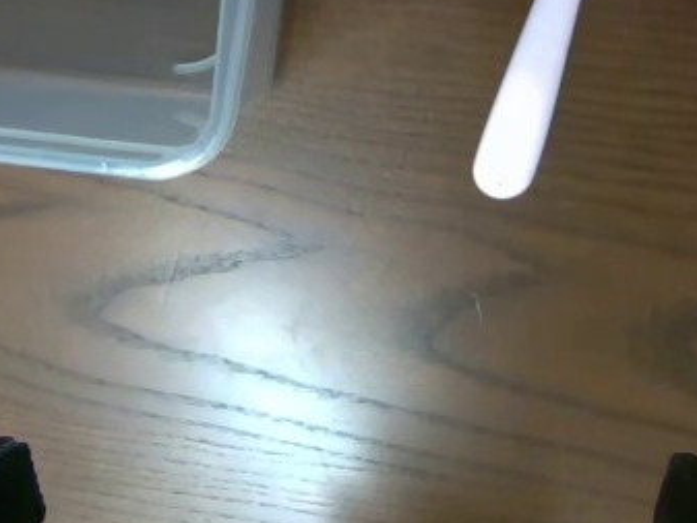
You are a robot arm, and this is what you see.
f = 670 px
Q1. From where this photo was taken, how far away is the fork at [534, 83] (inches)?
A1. 9.2

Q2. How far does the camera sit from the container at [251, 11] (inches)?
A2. 9.4

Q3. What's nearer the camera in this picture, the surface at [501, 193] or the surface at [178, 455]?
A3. surface at [501, 193]

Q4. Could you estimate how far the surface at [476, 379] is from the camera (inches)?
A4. 10.8

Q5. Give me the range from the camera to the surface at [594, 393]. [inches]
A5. 10.6

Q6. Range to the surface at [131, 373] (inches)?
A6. 11.4

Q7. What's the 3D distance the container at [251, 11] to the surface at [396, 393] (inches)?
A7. 6.3

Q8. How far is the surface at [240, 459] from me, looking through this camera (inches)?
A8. 11.7

